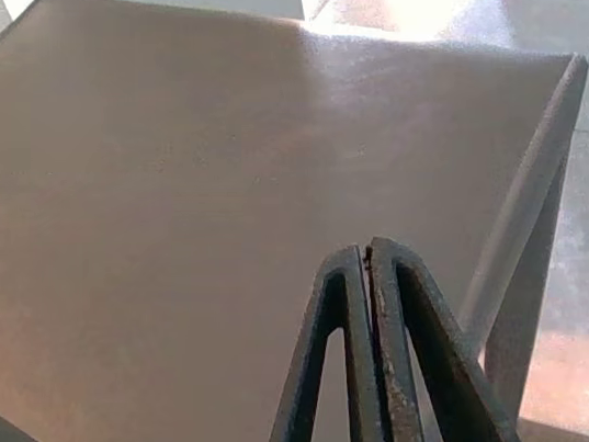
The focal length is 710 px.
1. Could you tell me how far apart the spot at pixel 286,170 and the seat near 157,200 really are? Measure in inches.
Around 2.5 inches
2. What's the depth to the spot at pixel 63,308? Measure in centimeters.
Around 29.6 centimeters
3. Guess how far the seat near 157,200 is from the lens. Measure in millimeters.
Around 337 millimeters
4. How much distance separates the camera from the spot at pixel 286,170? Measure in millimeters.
Around 341 millimeters
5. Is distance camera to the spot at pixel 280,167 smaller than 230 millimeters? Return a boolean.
False
